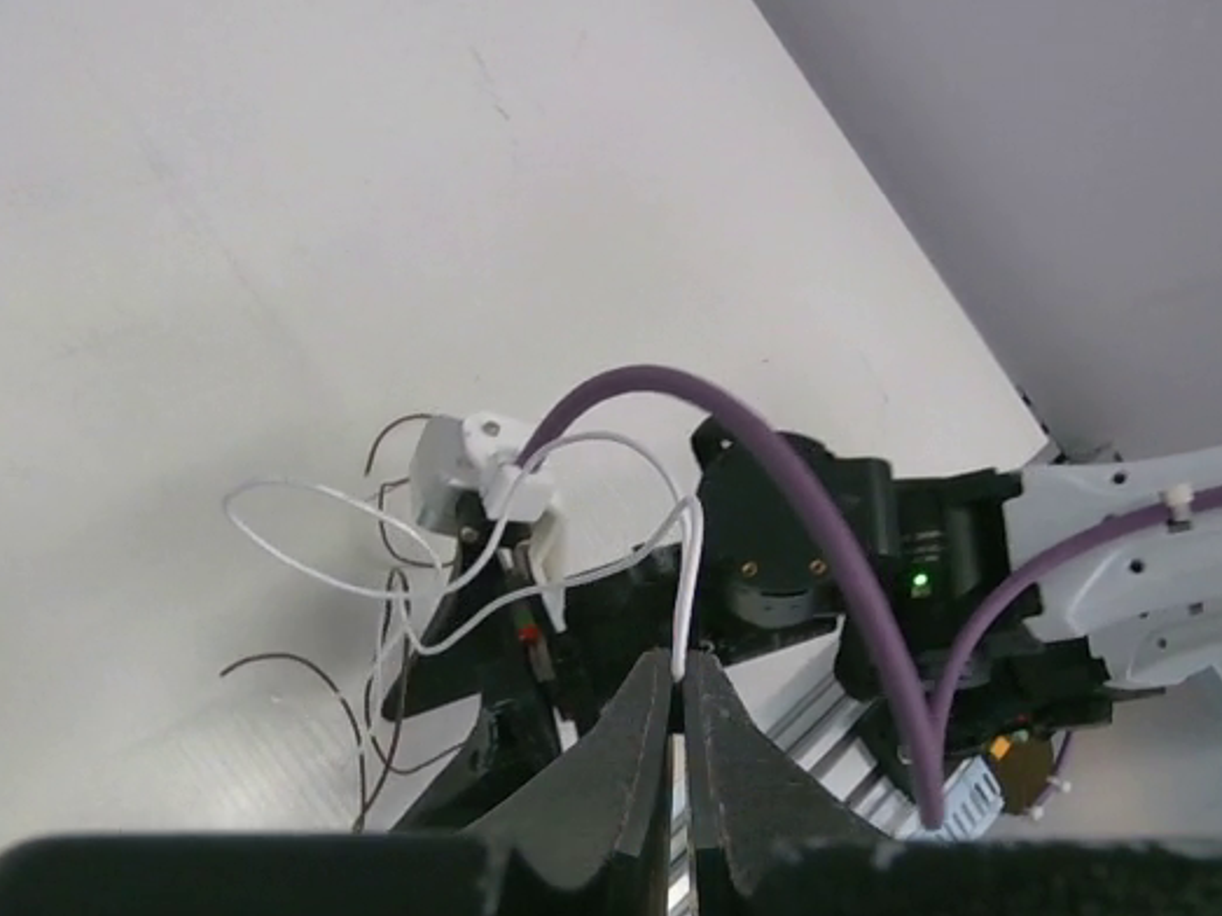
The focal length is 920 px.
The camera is 0.477 m above the table.
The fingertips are 0.346 m off the table.
